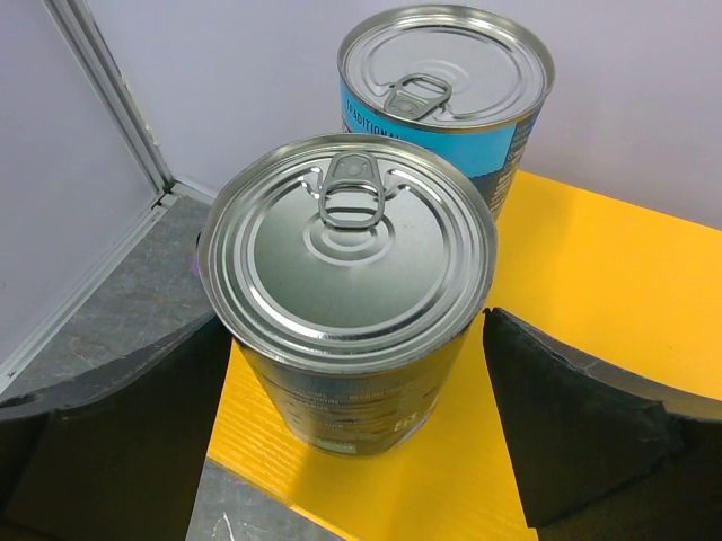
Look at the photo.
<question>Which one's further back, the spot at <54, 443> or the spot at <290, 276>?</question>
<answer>The spot at <290, 276>.</answer>
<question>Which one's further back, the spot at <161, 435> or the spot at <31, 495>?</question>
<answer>The spot at <161, 435>.</answer>
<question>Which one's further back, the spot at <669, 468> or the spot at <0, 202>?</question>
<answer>The spot at <0, 202>.</answer>
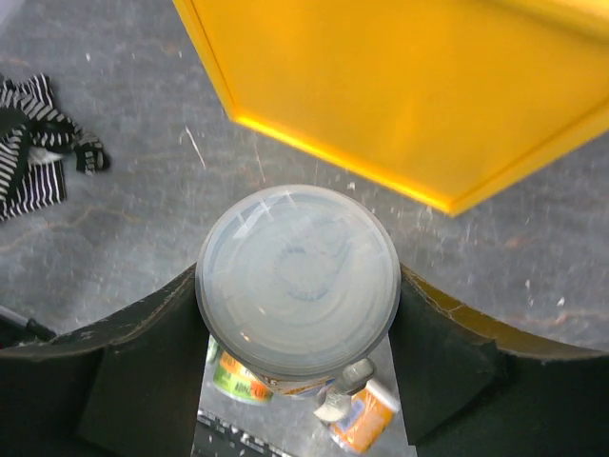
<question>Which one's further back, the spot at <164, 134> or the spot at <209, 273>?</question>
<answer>The spot at <164, 134>.</answer>
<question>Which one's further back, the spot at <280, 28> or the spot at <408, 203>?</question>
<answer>The spot at <408, 203>.</answer>
